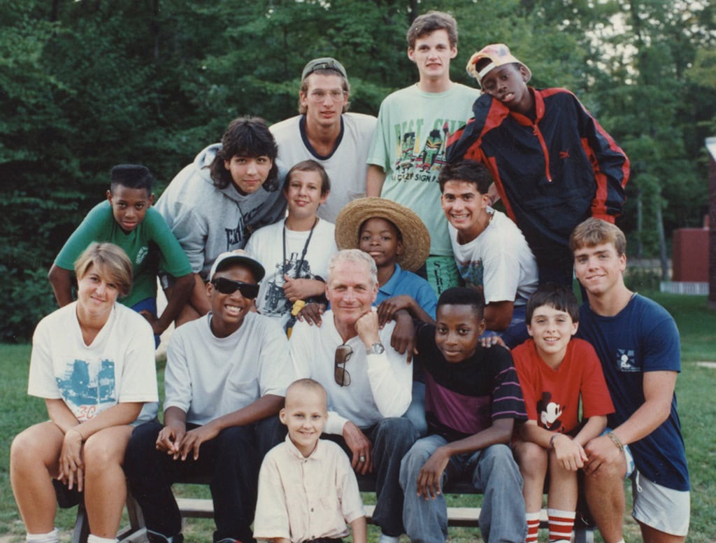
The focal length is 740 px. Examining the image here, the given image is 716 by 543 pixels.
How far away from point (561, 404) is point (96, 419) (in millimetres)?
2287

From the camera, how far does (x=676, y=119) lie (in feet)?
133

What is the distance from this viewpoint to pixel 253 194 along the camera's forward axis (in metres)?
4.60

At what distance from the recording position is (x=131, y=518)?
14.3ft

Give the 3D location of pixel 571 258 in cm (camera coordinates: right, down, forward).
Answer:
(122, -7, 424)

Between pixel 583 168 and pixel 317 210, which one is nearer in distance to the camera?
pixel 583 168

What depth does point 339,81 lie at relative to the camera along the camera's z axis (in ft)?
15.5

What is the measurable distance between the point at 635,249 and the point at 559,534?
37.1 meters

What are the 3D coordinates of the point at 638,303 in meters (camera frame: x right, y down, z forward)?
(1.43, 0.16, 3.77)

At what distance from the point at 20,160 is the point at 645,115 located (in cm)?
2385

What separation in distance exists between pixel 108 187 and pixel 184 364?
14.9m

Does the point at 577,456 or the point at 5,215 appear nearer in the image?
the point at 577,456

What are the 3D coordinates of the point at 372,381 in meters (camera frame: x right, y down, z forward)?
(0.07, 0.54, 3.61)

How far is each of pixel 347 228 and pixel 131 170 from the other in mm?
1300

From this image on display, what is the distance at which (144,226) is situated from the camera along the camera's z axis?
4395mm

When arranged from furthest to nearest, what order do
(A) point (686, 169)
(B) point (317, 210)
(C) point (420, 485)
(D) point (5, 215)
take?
(A) point (686, 169) → (D) point (5, 215) → (B) point (317, 210) → (C) point (420, 485)

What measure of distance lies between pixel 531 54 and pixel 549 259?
46.2 ft

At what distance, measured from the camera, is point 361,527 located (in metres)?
3.46

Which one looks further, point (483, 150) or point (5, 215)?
point (5, 215)

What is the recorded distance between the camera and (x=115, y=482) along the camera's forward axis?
3521 millimetres

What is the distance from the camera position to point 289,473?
137 inches

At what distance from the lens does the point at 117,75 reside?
682 inches

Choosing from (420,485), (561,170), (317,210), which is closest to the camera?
(420,485)
